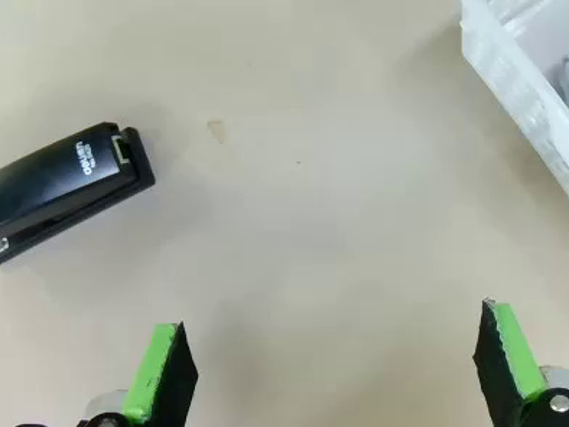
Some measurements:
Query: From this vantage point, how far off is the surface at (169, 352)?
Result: approximately 13.3 cm
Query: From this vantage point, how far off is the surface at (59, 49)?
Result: approximately 28.1 cm
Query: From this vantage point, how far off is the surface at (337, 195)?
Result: approximately 24.4 cm
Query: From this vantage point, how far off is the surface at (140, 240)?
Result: approximately 26.3 cm
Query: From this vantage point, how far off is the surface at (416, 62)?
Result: approximately 23.9 cm
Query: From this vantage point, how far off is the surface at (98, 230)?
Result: approximately 26.8 cm
